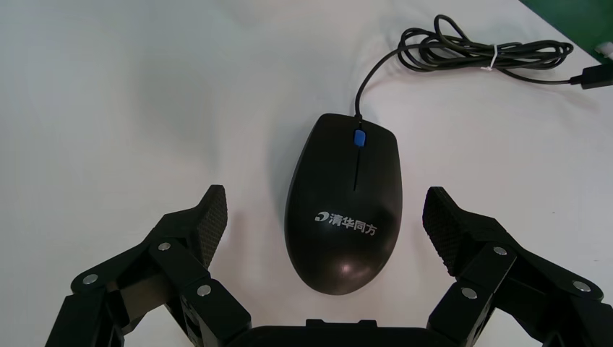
<question>What's your best estimate of how long the black mouse at (x=345, y=202) is in centimetres? Number only.</question>
<answer>10.7</answer>
<question>How much is the width of the black mouse at (x=345, y=202) in centimetres? Number only.</question>
<answer>6.1</answer>
<question>What distance separates the black mouse at (x=345, y=202) from the camera in centimetres? Number only.</question>
<answer>16.3</answer>
